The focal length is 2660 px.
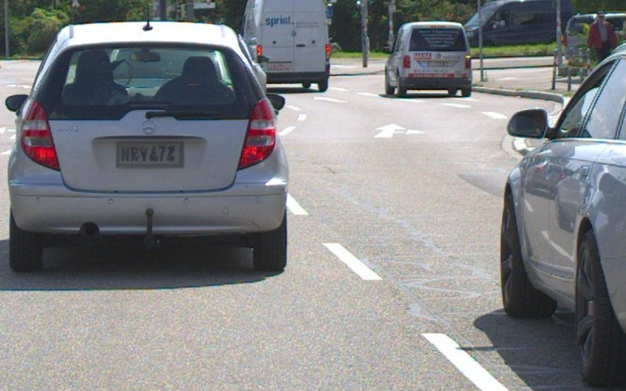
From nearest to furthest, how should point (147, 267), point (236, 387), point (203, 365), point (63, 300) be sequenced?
point (236, 387), point (203, 365), point (63, 300), point (147, 267)

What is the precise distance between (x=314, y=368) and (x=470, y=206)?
11803 millimetres

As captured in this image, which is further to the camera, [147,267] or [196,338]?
[147,267]

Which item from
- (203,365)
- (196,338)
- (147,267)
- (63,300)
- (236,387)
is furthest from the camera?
(147,267)

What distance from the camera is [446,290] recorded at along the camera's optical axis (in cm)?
1600

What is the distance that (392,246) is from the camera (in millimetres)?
18982

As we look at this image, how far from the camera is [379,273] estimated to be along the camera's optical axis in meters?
16.9

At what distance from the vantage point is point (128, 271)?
16776 mm

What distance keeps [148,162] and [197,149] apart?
12.0 inches

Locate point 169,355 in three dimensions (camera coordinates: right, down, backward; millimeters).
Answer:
(-668, 736, -12375)

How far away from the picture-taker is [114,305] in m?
14.6

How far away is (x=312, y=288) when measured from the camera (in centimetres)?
1571

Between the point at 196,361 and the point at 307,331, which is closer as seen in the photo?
the point at 196,361

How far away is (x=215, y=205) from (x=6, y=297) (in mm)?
1575

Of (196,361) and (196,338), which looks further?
(196,338)

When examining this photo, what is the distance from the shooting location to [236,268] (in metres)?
17.0

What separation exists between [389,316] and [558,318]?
1.12 m

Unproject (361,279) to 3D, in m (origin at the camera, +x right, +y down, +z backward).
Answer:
(0.29, 0.51, -16.43)

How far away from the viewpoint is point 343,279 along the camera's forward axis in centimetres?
1640

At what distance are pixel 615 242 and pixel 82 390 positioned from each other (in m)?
2.30

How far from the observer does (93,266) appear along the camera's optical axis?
17.1m

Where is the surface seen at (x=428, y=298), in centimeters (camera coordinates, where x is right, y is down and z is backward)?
(67, 60, -1570)

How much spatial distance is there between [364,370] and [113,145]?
14.2 feet
